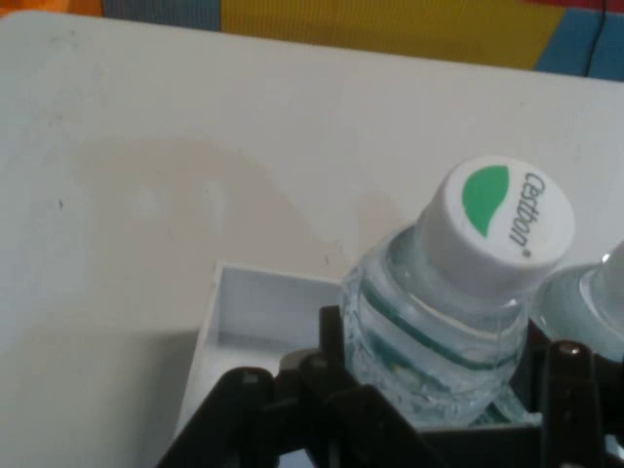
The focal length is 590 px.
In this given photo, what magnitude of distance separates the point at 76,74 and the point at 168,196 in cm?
13.8

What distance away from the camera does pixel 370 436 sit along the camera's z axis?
0.100 meters

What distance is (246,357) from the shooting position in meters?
0.350

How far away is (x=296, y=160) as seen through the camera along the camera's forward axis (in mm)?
443

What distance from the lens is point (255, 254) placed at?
39.2 centimetres

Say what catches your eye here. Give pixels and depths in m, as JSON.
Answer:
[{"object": "held bottle", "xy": [439, 332], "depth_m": 0.149}]

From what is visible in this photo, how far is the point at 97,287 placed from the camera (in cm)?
36.3

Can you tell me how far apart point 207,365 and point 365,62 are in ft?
1.054

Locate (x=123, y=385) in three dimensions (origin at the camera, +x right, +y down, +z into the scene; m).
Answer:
(-0.106, 0.085, 0.332)

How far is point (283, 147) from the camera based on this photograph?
0.448 m

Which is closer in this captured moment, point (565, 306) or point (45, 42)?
point (565, 306)

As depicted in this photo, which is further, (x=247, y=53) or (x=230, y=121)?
(x=247, y=53)

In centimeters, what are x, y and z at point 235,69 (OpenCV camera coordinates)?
(-6.4, -13.6, 49.0)

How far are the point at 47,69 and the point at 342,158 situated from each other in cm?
23.8

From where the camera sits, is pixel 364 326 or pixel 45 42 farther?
pixel 45 42

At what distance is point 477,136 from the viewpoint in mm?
486

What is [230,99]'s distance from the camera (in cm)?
46.9

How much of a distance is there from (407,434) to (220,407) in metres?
0.039
